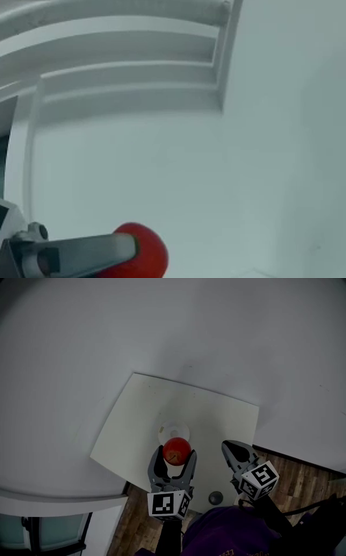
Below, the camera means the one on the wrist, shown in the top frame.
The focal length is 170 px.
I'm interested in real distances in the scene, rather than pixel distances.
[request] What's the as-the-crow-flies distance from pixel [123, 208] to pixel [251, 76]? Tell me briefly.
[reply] Around 701 mm.
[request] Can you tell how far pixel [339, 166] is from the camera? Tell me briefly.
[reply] 257 mm, roughly.
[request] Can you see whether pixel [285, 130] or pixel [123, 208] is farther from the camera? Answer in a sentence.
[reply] Pixel [123, 208] is farther.
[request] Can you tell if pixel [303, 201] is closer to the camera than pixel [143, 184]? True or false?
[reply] True.
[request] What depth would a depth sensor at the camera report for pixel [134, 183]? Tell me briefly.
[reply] Looks like 732 mm.
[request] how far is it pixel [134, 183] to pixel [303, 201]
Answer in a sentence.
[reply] I'd say 627 mm.
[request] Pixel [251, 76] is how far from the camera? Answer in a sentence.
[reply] I'd estimate 641 mm.
